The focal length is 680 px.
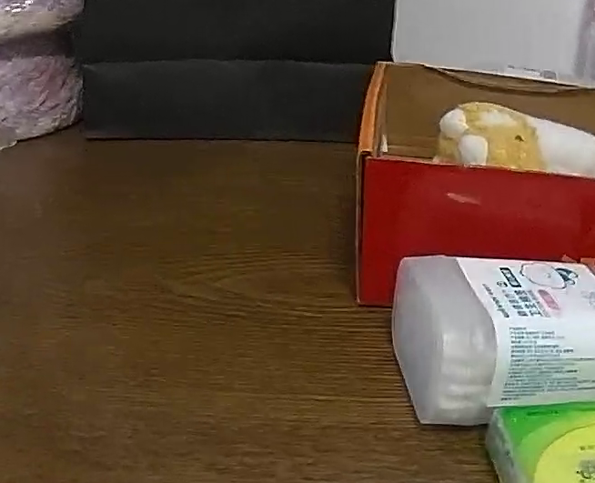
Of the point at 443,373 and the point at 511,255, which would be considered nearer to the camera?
the point at 443,373

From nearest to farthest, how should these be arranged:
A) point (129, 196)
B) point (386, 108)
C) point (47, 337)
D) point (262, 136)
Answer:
1. point (47, 337)
2. point (129, 196)
3. point (386, 108)
4. point (262, 136)

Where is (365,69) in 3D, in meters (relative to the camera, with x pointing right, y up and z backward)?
(0.049, 0.135, -0.519)

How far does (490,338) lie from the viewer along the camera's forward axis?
215 millimetres

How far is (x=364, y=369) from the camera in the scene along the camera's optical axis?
0.866ft

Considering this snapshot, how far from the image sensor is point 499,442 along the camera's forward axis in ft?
0.67

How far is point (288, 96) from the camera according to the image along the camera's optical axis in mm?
535

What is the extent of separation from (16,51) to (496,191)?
461mm

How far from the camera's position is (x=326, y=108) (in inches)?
21.07

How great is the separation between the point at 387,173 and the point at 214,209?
0.17m

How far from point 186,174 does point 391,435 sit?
0.963 ft

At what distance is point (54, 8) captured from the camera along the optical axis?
537mm

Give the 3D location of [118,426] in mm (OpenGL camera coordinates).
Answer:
(-67, -64, -237)

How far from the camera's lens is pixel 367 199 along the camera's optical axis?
0.928 feet

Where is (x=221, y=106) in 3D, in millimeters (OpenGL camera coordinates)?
(-63, 109, -544)

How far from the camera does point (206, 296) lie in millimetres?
319

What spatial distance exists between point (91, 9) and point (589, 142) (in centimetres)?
40.0

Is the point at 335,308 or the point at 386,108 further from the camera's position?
the point at 386,108

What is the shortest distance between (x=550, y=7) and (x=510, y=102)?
7.43 inches

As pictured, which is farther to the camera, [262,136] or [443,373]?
[262,136]

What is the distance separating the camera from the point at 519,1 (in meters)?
0.59

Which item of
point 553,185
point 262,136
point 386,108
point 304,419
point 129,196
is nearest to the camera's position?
point 304,419

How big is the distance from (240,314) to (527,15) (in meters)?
0.45
